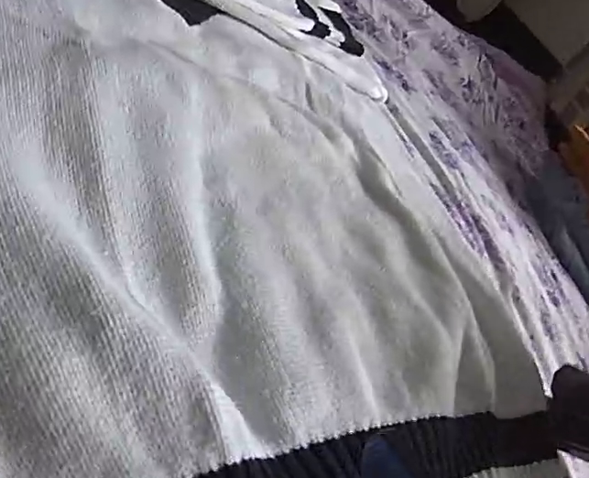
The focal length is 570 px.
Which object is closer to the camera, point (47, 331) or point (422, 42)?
point (47, 331)

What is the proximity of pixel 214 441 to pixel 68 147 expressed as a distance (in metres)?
0.095

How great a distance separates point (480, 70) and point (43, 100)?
0.747 metres

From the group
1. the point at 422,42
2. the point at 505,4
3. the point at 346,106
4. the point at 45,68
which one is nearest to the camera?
the point at 45,68

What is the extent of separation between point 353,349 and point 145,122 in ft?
0.343

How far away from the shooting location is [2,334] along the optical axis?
3.89 inches

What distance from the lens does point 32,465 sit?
87mm

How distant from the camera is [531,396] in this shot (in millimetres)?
257

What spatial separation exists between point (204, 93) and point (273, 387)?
126 mm

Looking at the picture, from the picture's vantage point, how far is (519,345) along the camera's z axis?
27.5cm

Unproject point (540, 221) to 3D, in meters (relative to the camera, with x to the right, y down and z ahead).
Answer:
(0.308, -0.026, 0.650)

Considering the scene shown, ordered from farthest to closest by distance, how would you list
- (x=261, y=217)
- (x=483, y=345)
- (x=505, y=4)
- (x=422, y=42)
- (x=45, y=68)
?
(x=505, y=4) → (x=422, y=42) → (x=483, y=345) → (x=261, y=217) → (x=45, y=68)

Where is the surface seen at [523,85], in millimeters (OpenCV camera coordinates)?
(412, -263, 906)

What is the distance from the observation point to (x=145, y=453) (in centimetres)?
10.5

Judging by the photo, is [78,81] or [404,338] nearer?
[78,81]

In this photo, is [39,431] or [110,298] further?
[110,298]

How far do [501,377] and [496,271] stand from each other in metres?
0.151

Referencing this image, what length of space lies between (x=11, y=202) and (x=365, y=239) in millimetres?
160

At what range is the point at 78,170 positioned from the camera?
15.3 centimetres

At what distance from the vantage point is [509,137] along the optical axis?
0.779 m

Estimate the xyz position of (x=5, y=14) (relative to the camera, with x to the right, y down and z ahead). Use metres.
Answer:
(-0.098, -0.084, 0.173)

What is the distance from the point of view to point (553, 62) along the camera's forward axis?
3.373 ft

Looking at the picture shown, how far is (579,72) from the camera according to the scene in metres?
0.915
